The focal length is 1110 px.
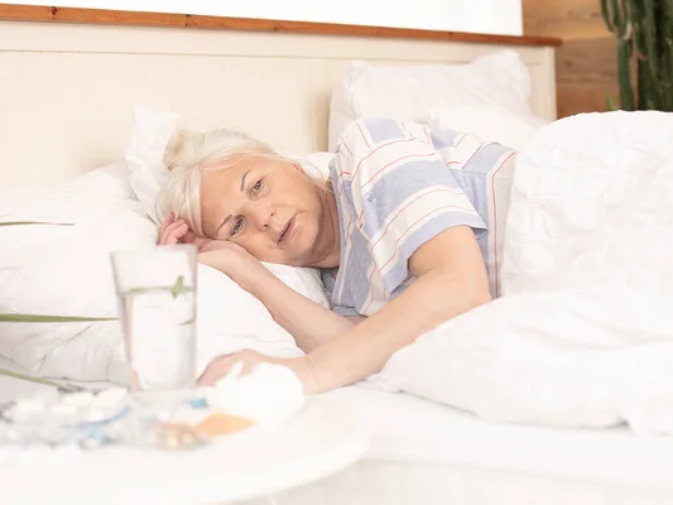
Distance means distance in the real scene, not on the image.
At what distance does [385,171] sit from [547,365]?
1.69ft

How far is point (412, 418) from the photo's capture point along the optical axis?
1357 mm

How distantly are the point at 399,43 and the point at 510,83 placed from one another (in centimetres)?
33

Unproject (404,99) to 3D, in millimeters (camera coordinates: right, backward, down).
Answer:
(165, -2695, -372)

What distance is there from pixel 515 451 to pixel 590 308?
20 cm

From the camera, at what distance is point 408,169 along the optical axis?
1.69m

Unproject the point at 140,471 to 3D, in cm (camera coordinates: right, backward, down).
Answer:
(-18, -102, 20)

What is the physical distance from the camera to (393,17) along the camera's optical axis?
3324mm

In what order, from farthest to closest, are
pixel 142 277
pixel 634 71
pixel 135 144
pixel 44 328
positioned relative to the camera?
1. pixel 634 71
2. pixel 135 144
3. pixel 44 328
4. pixel 142 277

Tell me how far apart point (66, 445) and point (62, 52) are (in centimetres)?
126

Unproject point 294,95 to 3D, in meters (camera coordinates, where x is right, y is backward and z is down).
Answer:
(-0.10, -2.65, -0.37)

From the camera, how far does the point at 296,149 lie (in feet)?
8.74

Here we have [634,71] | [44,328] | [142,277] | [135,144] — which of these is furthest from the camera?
[634,71]

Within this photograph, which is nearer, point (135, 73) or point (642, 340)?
point (642, 340)

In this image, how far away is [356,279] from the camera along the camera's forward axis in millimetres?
1861

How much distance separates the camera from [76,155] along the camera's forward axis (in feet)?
7.21

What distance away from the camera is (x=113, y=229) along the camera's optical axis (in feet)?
5.82

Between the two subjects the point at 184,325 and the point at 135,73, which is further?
the point at 135,73

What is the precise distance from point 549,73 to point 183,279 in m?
2.57

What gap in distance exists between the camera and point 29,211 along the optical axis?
5.66 feet

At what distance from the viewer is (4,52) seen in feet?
6.80

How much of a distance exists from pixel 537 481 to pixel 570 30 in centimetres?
296

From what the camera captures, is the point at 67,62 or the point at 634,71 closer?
the point at 67,62
